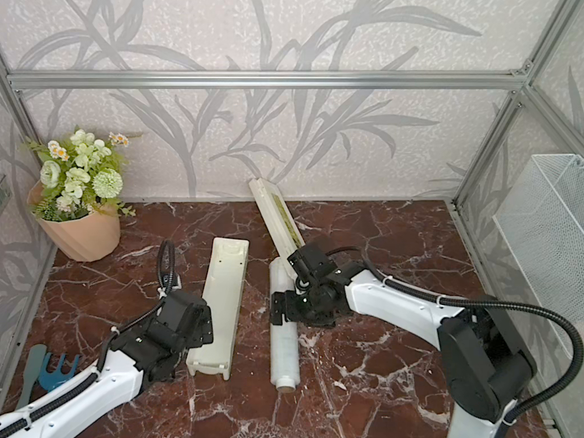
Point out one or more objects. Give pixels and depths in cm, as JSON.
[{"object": "white green artificial flowers", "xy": [82, 175], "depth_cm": 88.5}, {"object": "terracotta flower pot", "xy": [89, 238], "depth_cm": 98.0}, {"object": "teal garden trowel", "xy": [38, 354], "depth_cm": 91.6}]
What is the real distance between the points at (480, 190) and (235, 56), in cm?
78.3
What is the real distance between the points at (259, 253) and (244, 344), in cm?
27.1
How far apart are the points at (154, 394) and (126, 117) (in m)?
0.671
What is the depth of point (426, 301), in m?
0.559
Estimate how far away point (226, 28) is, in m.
0.897
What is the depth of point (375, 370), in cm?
90.8
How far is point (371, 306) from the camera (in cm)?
63.1
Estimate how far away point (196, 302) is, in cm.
66.0
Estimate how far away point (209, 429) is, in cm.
83.4
